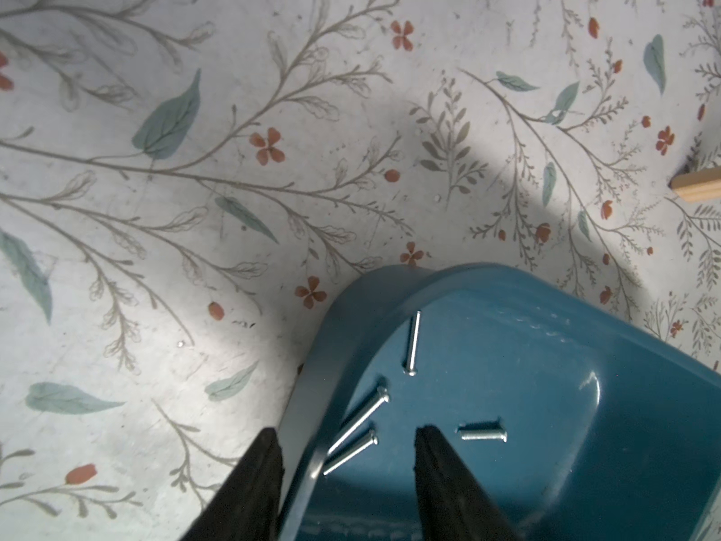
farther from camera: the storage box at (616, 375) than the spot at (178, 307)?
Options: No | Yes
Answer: Yes
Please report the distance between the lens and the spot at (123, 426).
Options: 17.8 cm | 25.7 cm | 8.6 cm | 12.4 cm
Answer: 12.4 cm
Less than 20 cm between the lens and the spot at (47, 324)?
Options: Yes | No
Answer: Yes
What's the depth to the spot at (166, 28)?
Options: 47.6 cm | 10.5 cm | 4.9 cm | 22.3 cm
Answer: 10.5 cm
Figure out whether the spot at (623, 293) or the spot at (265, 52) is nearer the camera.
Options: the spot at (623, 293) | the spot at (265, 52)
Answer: the spot at (265, 52)
